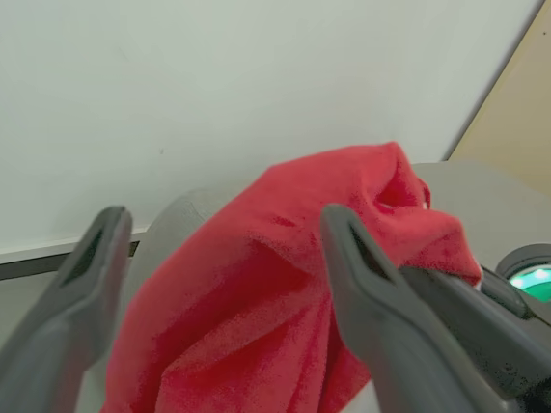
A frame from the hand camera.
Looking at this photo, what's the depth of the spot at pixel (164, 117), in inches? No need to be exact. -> 33
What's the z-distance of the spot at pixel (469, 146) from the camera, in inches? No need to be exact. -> 69
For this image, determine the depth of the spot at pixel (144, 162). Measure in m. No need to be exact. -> 0.86
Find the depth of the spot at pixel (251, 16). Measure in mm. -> 833
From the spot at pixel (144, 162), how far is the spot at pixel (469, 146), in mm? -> 1288
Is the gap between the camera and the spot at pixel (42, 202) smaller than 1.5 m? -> yep
